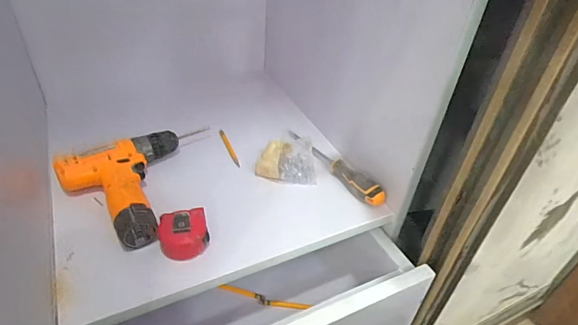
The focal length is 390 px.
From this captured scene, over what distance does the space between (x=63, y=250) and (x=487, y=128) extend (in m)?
0.549

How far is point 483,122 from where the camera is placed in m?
0.451

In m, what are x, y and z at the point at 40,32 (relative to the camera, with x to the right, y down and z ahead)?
(-0.383, -0.200, 0.600)

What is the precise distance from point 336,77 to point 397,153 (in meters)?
0.189

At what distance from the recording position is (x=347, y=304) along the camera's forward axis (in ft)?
1.760

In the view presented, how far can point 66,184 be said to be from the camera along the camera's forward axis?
0.558 m

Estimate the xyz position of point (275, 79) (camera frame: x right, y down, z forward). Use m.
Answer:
(-0.029, -0.182, 0.851)

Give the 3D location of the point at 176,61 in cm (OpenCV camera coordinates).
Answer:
(-22.6, -20.4, 78.3)

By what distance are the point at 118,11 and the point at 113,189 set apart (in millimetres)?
368

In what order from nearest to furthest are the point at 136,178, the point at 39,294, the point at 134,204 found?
the point at 39,294 → the point at 134,204 → the point at 136,178

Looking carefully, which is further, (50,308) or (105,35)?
(105,35)

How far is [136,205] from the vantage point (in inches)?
19.93

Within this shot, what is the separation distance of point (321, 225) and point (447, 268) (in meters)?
0.226

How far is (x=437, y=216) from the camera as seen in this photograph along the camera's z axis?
1.793 feet

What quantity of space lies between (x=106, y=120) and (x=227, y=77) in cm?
28.5

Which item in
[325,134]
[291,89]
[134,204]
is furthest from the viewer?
[291,89]

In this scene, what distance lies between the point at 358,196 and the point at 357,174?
3.6 centimetres

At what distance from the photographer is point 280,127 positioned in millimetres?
744

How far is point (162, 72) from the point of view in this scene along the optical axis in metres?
0.759

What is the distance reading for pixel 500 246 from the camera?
24.38 inches

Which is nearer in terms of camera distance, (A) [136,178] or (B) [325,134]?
(A) [136,178]

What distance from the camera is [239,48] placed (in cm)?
85.5

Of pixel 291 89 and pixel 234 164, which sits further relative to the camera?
pixel 291 89
